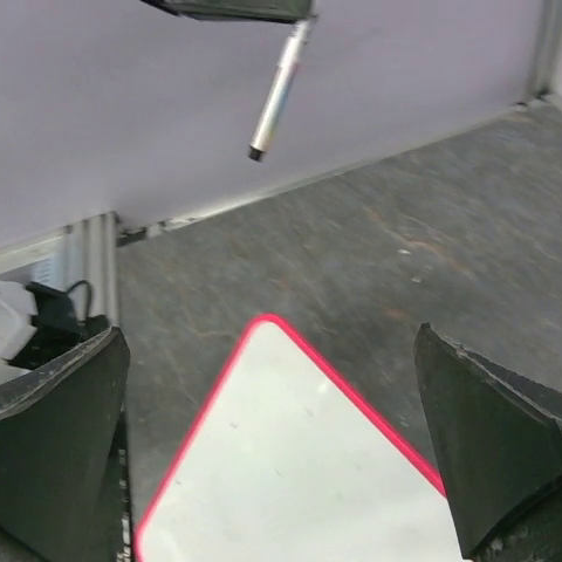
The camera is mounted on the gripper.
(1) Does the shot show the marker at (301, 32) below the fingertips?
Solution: no
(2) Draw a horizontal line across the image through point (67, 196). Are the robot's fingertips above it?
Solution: no
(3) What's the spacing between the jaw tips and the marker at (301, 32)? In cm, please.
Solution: 21.4 centimeters
